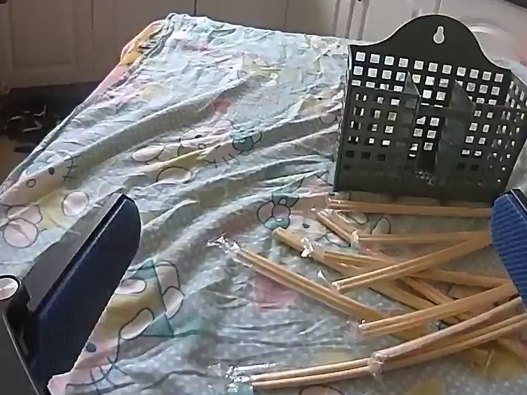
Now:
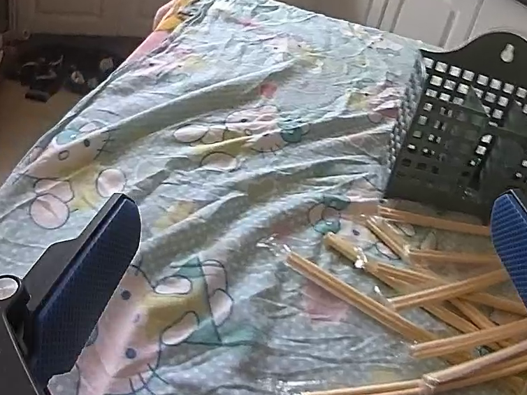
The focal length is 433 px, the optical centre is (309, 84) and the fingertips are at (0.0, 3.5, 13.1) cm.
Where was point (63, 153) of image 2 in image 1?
[31, 181]
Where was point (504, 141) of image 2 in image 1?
[451, 121]
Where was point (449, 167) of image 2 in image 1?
[394, 153]
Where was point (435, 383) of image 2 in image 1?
[383, 359]
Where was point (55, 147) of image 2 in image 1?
[24, 177]
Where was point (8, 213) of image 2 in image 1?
out of view
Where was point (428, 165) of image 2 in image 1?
[372, 154]
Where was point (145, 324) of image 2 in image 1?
[104, 321]
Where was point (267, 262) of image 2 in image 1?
[217, 259]
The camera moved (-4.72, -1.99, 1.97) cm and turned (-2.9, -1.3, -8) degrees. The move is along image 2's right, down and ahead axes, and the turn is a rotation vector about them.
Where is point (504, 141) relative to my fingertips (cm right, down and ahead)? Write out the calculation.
Same point in image 1: (451, 121)
Lens distortion: too large to triangulate
Depth ≈ 33.9 cm
Right of the camera ≈ 16.6 cm
Down from the camera ≈ 4.9 cm
From the fingertips = (right, down, depth) - fingertips = (16.6, 4.9, 33.9) - (0.0, 3.5, 13.1) = (16.6, 1.4, 20.8) cm
Between the fingers? no
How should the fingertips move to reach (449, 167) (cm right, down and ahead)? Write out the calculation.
Same point in image 1: (394, 153)
Lens distortion: too large to triangulate
Depth ≈ 35.8 cm
Right of the camera ≈ 12.2 cm
Down from the camera ≈ 7.2 cm
From the fingertips = (right, down, depth) - fingertips = (12.2, 7.2, 35.8) - (0.0, 3.5, 13.1) = (12.2, 3.7, 22.7) cm
Between the fingers? no
